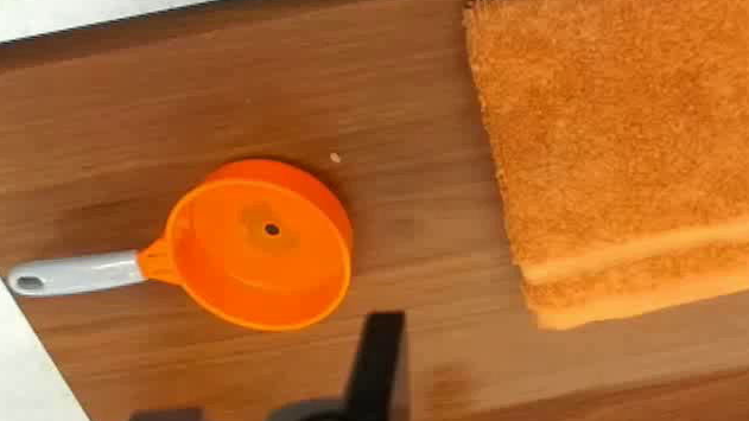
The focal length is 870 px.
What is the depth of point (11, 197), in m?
0.441
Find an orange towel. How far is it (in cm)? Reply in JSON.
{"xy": [681, 107], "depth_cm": 40.8}
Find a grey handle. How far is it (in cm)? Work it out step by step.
Position in the image: (76, 274)
Opposite edges: (7, 283), (141, 268)
Apparent size = sqrt((141 - 7)**2 + (283 - 268)**2) = 135 px
Physical size ~ 7.1 cm
Distance from the camera = focal length * physical size / apparent size = 870 * 7.1 / 135 = 45.8 cm
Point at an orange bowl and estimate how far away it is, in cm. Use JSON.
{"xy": [265, 266], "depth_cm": 46.1}
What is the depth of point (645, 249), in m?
0.458
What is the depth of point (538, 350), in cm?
51.6
